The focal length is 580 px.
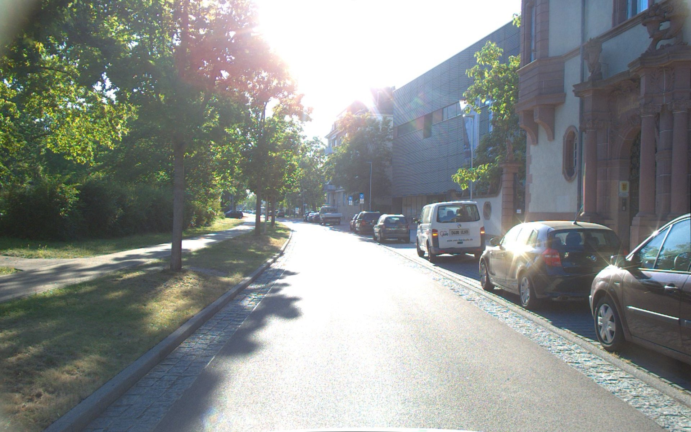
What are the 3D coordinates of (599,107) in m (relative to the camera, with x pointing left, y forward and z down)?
(-7.47, 17.46, -3.01)

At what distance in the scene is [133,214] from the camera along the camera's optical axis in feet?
78.5

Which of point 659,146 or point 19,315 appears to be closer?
point 19,315

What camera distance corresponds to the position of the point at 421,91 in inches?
2395

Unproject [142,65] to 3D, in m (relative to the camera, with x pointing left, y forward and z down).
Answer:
(3.84, 10.70, -2.58)

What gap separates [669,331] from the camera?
5.72m

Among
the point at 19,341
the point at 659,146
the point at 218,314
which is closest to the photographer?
the point at 19,341

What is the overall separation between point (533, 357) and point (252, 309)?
14.9 ft

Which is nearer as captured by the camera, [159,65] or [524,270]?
[524,270]

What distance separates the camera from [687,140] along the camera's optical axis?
14115 millimetres

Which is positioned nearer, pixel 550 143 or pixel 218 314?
pixel 218 314

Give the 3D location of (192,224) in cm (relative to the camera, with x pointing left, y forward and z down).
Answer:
(1038, 3797, 71)

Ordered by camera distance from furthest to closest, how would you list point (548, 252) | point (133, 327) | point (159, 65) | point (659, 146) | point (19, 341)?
1. point (659, 146)
2. point (159, 65)
3. point (548, 252)
4. point (133, 327)
5. point (19, 341)

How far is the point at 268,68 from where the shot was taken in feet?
36.8

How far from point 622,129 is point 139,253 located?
14615mm

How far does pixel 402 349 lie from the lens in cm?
634

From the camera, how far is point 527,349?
21.6 feet

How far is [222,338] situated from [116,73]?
6.35 meters

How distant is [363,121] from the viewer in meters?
70.8

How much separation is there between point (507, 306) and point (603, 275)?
2876 millimetres

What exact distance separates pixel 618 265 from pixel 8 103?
2062 centimetres

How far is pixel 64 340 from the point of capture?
6.03 metres

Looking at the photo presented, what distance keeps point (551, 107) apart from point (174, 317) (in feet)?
56.6
